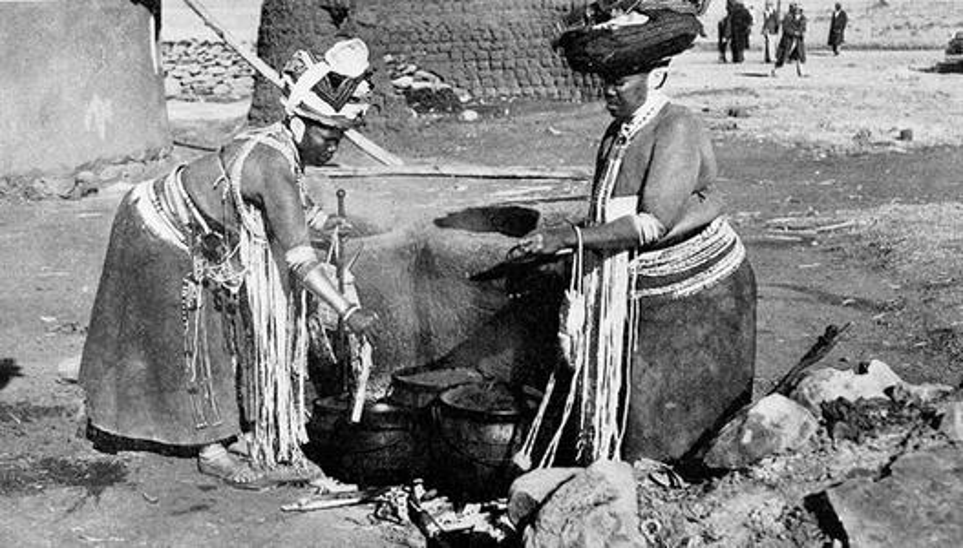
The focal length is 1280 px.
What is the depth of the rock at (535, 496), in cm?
412.1
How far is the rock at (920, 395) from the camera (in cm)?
413.3
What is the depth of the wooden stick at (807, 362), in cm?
460.5
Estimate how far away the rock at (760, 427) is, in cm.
405.9
